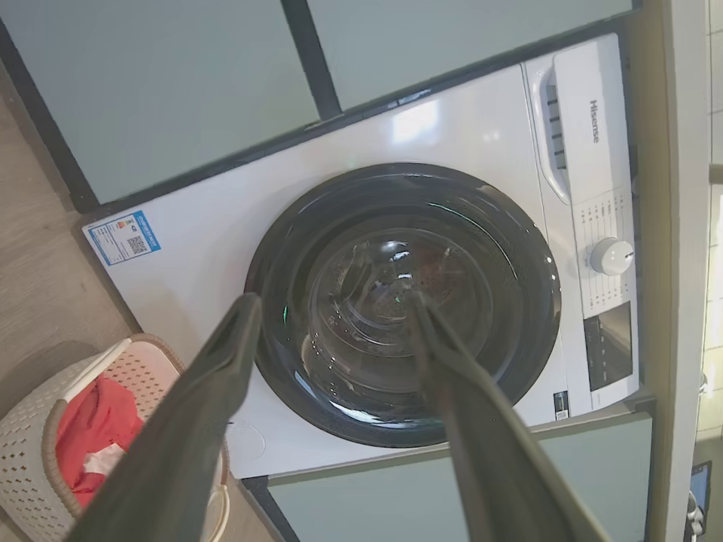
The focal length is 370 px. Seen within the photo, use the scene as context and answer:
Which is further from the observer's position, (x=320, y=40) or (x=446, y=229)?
(x=446, y=229)

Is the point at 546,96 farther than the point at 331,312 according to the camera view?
No

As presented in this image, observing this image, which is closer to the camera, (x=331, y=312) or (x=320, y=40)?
(x=320, y=40)

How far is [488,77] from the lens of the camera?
18.19 inches

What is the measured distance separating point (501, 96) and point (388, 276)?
29.9 centimetres

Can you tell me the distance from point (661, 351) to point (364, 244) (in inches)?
21.39

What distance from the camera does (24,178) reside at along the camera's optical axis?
0.532 m

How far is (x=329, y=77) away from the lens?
1.555 ft

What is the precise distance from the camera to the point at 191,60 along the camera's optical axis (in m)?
0.473

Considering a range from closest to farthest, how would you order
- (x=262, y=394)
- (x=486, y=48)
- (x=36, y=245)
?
(x=486, y=48)
(x=36, y=245)
(x=262, y=394)

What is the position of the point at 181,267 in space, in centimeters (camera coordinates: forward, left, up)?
(59.3, 29.4, 0.5)

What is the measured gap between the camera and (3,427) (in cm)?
38.5

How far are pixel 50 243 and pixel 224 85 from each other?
37.3 cm

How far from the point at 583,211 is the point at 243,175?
1.606 feet

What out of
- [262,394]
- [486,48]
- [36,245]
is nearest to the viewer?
[486,48]

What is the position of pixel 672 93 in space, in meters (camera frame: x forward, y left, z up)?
(0.461, -0.392, 0.223)

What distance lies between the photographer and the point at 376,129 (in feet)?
1.624

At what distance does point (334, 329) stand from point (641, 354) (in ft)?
1.770

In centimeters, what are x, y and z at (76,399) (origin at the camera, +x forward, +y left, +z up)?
(42.4, 34.0, -15.4)

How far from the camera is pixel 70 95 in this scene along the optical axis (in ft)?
1.638

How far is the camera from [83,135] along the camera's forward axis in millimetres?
521

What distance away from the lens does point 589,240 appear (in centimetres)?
55.7

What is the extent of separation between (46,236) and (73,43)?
288mm
